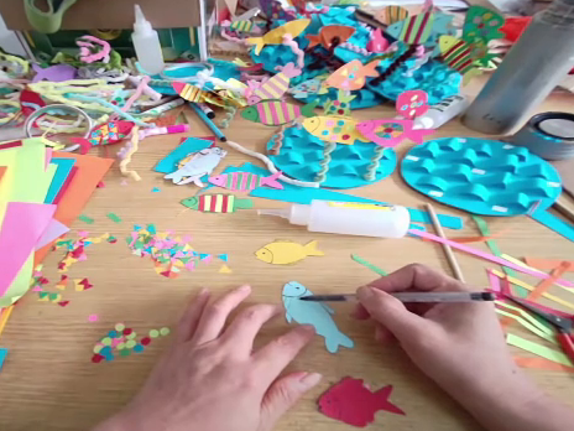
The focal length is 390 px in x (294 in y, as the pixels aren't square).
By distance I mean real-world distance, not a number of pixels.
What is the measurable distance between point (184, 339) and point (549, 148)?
45.9 cm

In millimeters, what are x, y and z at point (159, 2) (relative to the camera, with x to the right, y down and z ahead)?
(-180, -404, 509)

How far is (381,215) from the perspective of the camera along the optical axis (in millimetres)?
380

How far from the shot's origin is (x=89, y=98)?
0.461 m

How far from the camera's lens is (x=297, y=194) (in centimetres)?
42.6

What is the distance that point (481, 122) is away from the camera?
52.9cm

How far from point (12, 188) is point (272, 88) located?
0.333 m

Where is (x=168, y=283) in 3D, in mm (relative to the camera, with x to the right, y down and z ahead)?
(-107, 81, 339)

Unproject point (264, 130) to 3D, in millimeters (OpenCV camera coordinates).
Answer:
(-31, -146, 499)

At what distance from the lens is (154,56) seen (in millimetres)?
565

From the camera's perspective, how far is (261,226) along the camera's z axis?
39.4cm

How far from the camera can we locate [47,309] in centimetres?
30.8

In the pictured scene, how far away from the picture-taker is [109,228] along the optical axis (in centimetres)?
37.4

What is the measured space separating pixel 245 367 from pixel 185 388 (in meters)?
0.041

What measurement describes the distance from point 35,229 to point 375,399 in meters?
0.350

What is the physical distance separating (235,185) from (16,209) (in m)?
0.241

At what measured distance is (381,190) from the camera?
44.4 cm
